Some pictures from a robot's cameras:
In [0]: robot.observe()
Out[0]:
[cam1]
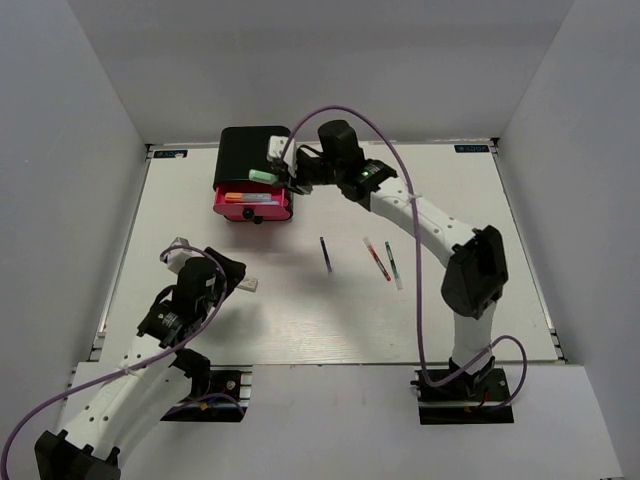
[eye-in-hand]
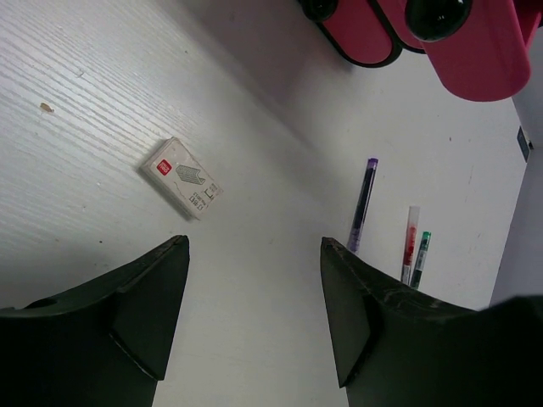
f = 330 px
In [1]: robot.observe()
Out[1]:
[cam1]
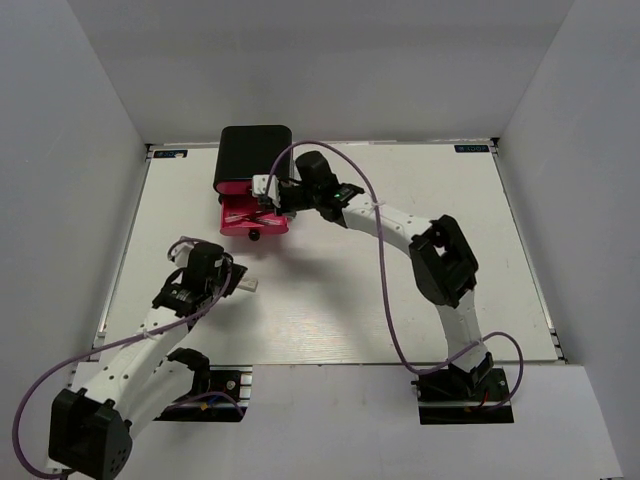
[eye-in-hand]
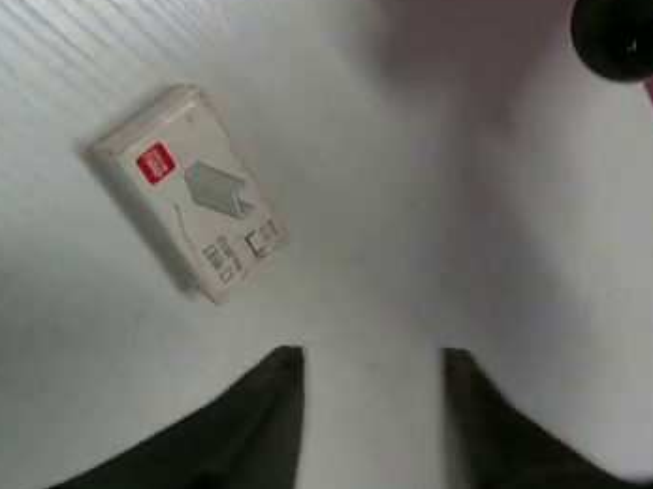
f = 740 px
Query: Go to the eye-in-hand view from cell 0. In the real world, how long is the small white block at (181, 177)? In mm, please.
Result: 53 millimeters.
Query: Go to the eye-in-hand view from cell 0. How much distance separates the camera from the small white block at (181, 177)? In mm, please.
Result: 233 millimeters.
